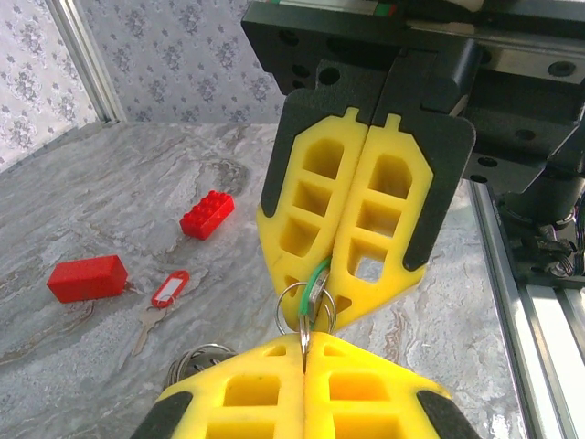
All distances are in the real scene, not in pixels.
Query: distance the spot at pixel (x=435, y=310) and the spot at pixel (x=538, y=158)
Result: About 8.5 inches.
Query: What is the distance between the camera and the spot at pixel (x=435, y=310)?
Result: About 12.0 inches.
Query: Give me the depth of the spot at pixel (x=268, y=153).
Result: About 21.8 inches.
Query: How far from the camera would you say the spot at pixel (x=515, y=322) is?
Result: About 11.4 inches.
